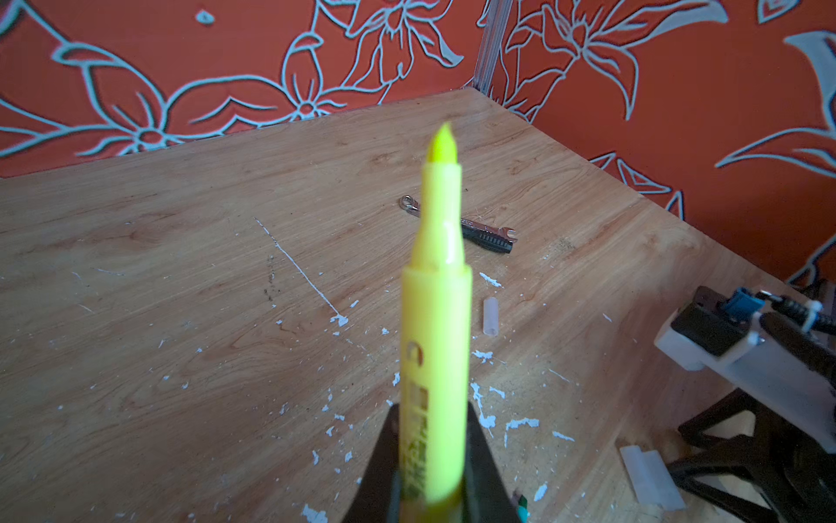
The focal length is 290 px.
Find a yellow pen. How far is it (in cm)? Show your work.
Pixel: (436, 280)
Edges: (401, 322), (469, 324)
Span in pixels = √((469 − 401)² + (324 − 322)²) = 68 px
Actual span ≈ 1.4 cm
Distance = focal length × actual span / span in pixels = 290 × 1.4 / 68 = 6.0 cm
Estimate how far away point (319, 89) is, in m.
0.537
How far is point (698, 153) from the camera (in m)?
0.508
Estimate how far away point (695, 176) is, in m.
0.523
